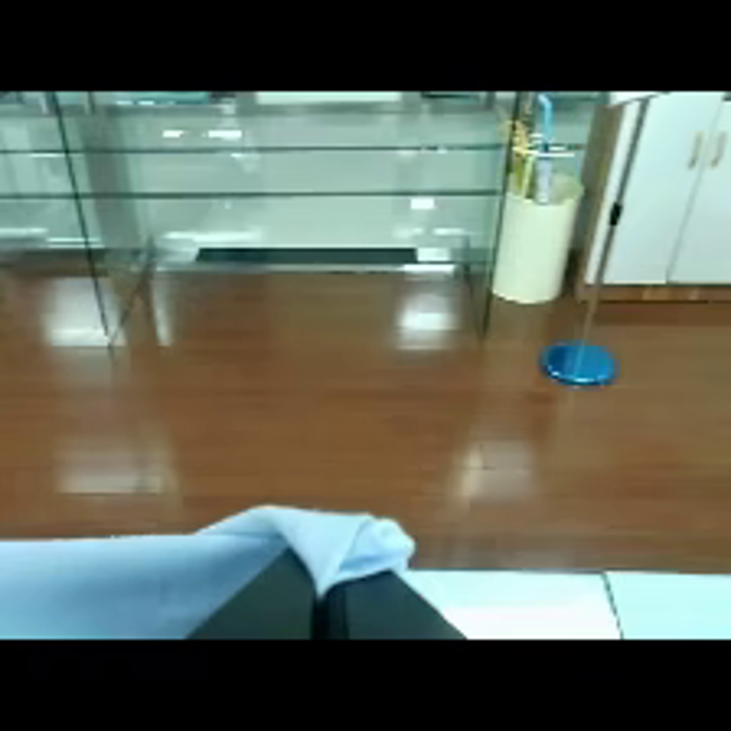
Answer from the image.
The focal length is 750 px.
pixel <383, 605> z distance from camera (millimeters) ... 145
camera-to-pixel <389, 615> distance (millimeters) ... 140
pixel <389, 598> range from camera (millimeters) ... 149
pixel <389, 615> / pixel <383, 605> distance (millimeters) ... 4
